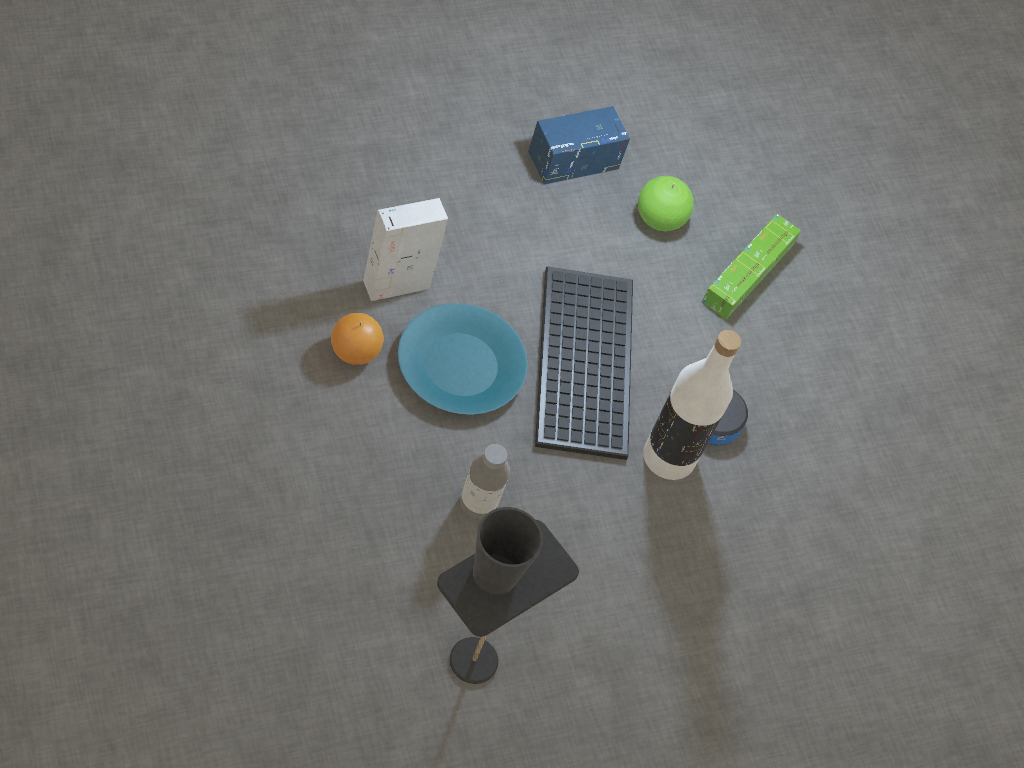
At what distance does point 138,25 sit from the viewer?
2867mm

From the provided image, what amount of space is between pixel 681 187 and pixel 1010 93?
0.692 m

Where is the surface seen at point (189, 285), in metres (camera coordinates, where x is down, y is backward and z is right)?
(-0.138, -2.639, -0.451)

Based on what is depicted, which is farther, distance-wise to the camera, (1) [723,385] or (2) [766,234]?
(2) [766,234]

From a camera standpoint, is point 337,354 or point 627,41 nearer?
point 337,354

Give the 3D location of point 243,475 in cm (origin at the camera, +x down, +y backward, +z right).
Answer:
(12.1, -249.8, -35.5)

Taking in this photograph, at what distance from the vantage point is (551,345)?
8.788 feet

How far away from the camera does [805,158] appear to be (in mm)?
2973

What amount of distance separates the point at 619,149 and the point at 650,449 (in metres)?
0.508

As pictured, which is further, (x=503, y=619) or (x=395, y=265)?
(x=395, y=265)

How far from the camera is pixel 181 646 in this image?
2357 mm

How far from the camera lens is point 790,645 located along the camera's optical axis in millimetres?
2515

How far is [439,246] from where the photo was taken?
103.18 inches

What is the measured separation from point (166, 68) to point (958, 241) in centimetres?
124.5

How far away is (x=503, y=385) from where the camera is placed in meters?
2.634

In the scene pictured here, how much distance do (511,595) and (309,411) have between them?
1.668 ft

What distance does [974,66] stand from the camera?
3.150 m

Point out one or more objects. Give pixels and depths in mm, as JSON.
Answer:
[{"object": "box", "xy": [578, 145], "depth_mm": 2804}, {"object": "plate", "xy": [462, 358], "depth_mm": 2654}]
